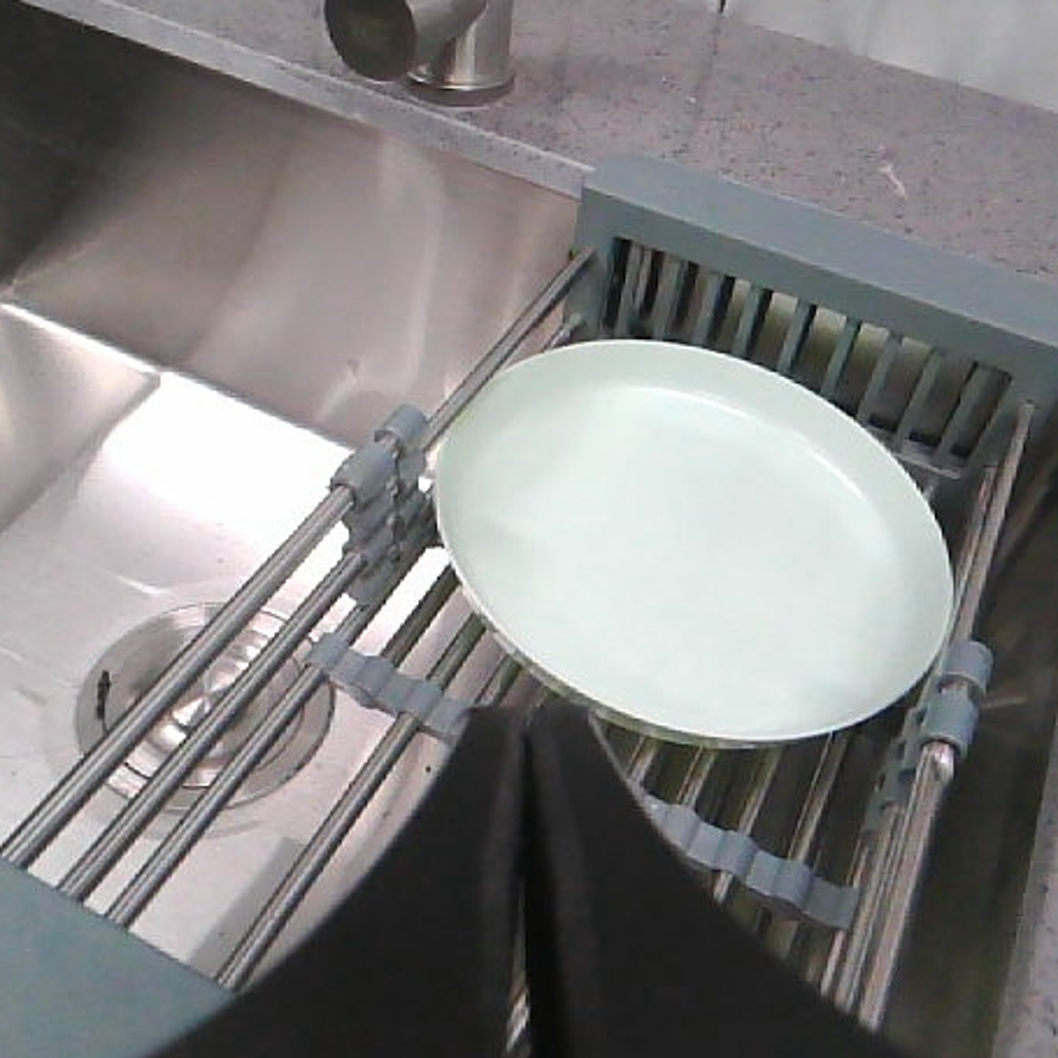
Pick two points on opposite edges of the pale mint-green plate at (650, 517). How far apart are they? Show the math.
Actual span ~ 16.9 cm
Endpoints: (476, 401), (907, 688)
Apparent span = sqrt((907 - 476)**2 + (688 - 401)**2) = 518 px
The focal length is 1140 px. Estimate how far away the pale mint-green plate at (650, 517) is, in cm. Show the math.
Distance from the camera = focal length * actual span / apparent span = 1140 * 16.9 / 518 = 37.2 cm
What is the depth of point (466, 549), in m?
0.364
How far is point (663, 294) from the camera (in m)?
0.451
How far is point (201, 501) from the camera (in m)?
0.588
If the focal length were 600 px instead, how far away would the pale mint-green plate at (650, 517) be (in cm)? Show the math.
Distance from the camera = focal length * actual span / apparent span = 600 * 16.9 / 518 = 19.6 cm
